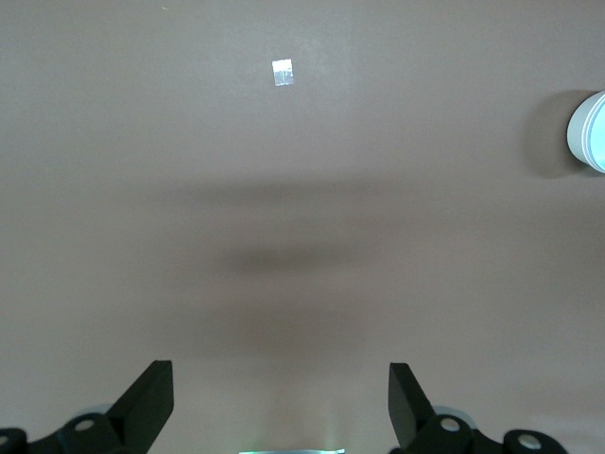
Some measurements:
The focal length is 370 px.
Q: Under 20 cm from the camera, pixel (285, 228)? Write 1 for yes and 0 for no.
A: 0
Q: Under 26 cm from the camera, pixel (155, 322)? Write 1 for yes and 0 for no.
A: 0
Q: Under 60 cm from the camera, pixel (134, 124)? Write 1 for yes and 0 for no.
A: 1
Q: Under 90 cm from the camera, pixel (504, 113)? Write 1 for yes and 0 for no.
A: 1
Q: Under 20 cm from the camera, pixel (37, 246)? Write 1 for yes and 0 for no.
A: 0
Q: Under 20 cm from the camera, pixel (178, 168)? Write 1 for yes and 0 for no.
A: 0
